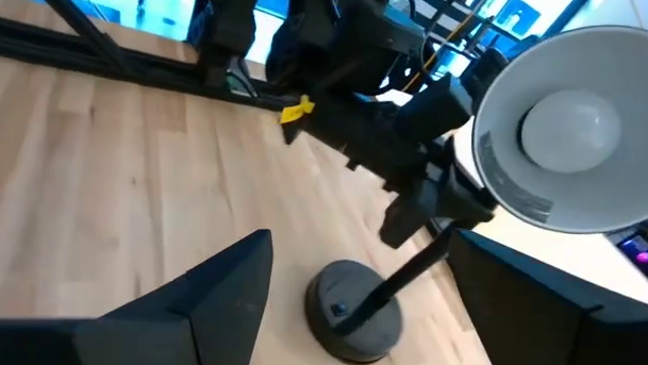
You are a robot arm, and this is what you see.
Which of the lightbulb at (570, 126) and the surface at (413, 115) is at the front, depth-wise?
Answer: The lightbulb at (570, 126) sits closer.
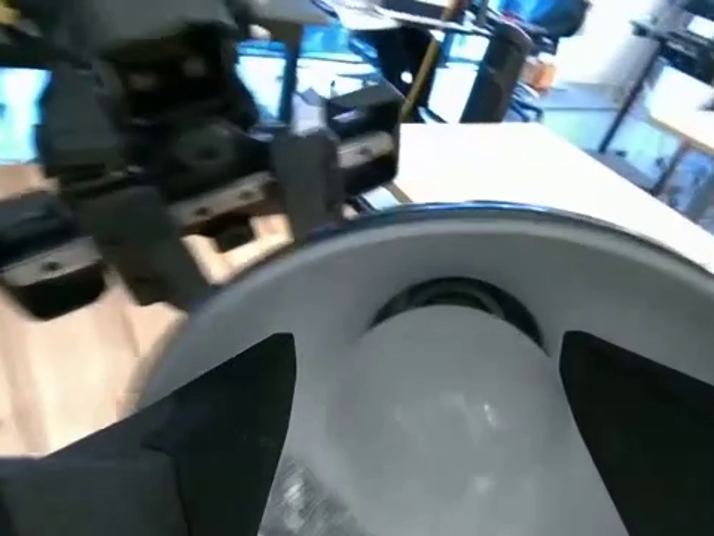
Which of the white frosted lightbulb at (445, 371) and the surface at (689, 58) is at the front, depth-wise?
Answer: The white frosted lightbulb at (445, 371) sits closer.
